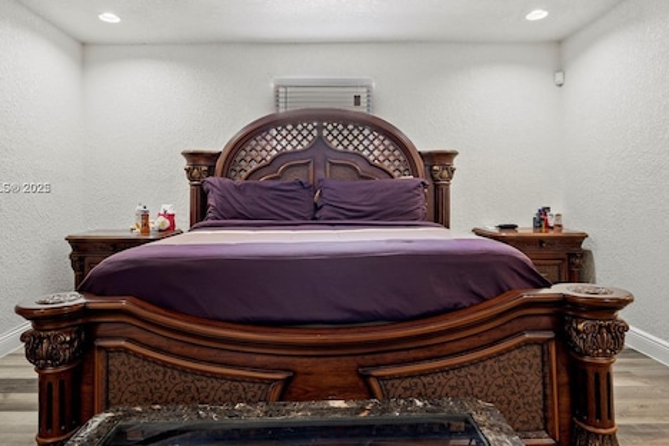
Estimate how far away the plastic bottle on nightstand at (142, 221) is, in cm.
352.0
